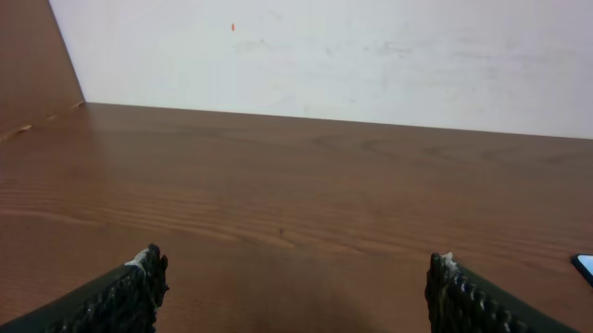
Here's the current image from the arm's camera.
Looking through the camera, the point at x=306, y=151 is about 503 millimeters away.
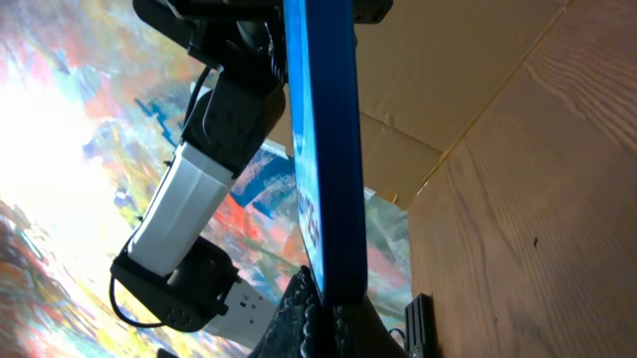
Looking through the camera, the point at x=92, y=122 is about 1097 millimeters away.
